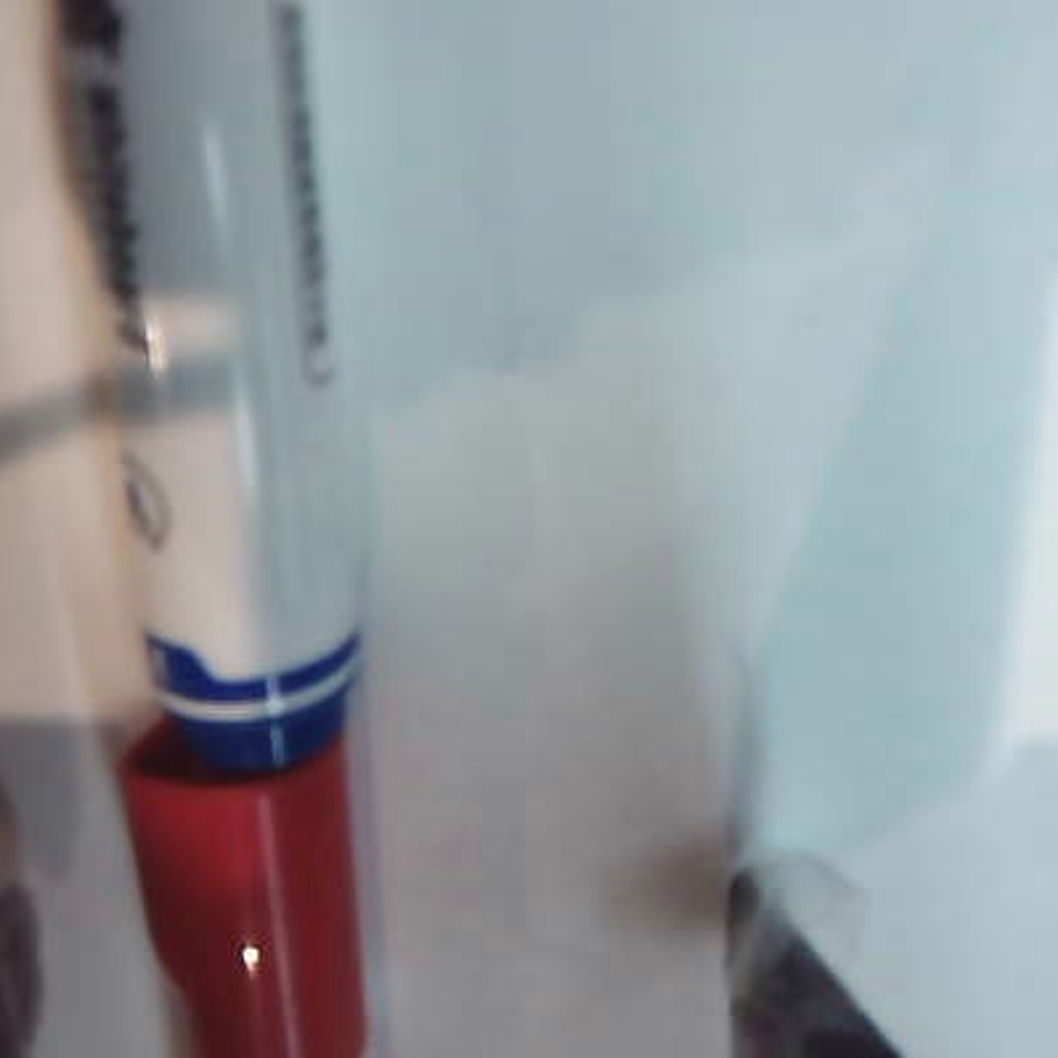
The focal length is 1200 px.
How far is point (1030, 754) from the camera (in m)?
0.099
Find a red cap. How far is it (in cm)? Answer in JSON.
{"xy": [245, 857], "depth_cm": 9.1}
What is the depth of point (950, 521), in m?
0.092
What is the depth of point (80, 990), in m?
0.113
